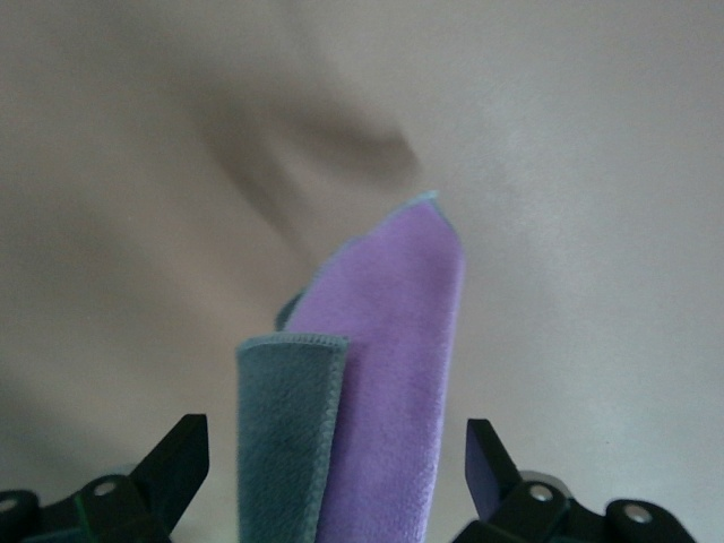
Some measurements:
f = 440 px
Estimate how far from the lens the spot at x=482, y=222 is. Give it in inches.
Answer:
13.7 inches
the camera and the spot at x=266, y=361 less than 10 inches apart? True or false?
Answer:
True
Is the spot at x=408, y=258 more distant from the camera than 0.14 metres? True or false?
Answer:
True
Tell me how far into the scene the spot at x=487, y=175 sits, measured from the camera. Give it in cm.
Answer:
32.5 centimetres
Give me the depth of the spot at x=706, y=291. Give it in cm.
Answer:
38.6 centimetres
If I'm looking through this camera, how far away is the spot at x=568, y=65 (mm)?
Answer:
280 millimetres
